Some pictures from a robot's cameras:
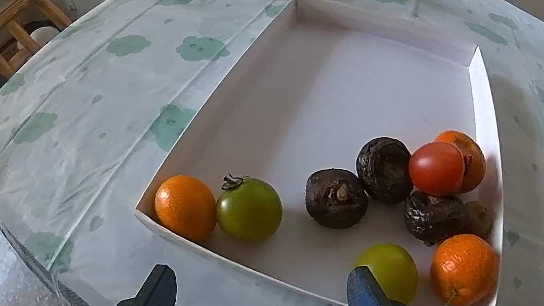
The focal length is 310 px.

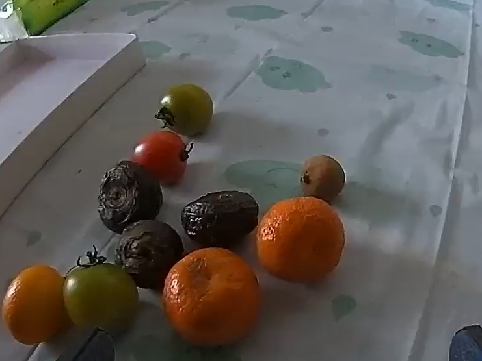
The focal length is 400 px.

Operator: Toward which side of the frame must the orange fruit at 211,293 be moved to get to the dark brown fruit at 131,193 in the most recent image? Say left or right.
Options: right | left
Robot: left
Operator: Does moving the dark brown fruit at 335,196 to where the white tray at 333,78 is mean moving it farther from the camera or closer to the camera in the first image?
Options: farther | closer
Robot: farther
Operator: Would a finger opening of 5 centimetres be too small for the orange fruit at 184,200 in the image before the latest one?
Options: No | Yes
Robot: No
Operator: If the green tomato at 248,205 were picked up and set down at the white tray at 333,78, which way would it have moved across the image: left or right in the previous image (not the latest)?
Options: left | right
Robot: right
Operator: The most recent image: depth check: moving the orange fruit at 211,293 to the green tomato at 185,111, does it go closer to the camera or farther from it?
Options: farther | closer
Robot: farther
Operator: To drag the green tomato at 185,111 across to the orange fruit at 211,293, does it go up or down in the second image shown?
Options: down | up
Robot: down
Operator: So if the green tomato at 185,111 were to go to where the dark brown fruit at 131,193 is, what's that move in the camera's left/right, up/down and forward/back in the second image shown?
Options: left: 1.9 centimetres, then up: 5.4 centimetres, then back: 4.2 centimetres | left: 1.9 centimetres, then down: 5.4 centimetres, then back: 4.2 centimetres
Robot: left: 1.9 centimetres, then down: 5.4 centimetres, then back: 4.2 centimetres
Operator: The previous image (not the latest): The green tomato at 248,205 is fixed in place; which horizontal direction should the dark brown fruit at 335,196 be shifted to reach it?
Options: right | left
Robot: left
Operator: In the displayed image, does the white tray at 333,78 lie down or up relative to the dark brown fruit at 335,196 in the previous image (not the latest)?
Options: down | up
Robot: up
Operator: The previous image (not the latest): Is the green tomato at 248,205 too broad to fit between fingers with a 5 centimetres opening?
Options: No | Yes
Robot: No
